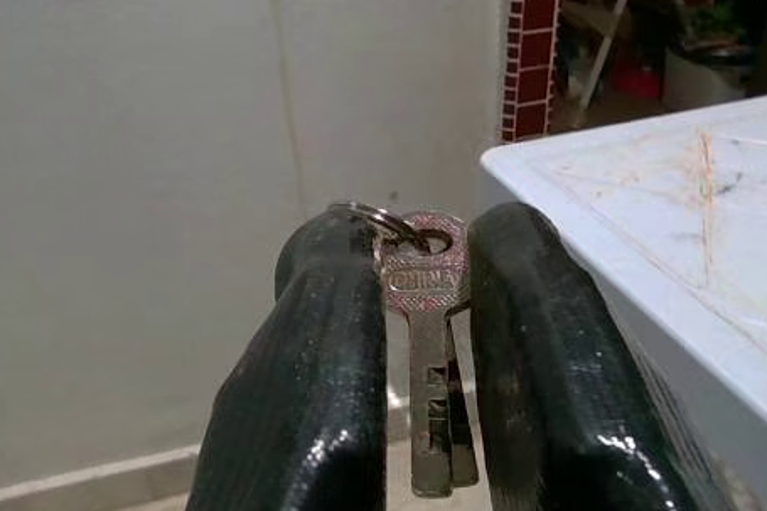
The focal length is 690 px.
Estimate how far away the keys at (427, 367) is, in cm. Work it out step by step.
True size ≈ 4.1 cm
Endpoints: (420, 213), (433, 496)
Size in the image = √((433 − 420)² + (496 − 213)²) = 283 px
Depth = focal length × true size / size in the image = 690 × 4.1 / 283 = 10.0 cm
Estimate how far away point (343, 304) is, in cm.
7.2
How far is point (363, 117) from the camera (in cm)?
91.3
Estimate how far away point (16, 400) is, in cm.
97.2
